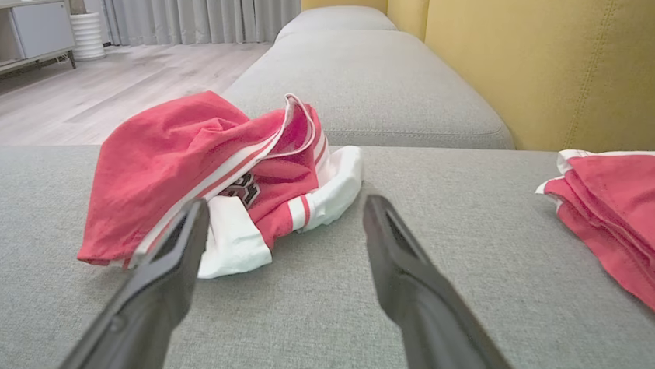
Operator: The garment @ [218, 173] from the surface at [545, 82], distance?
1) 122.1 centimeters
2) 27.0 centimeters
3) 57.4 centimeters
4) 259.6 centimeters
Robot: 3)
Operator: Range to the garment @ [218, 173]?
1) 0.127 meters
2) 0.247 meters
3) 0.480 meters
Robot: 2)
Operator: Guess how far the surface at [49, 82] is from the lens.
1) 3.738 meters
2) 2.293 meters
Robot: 2)
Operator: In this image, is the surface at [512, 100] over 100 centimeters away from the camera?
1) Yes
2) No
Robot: 2)
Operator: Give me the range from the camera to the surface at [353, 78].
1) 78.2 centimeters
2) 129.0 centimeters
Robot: 1)
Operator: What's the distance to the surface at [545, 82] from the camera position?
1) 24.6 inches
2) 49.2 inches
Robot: 1)
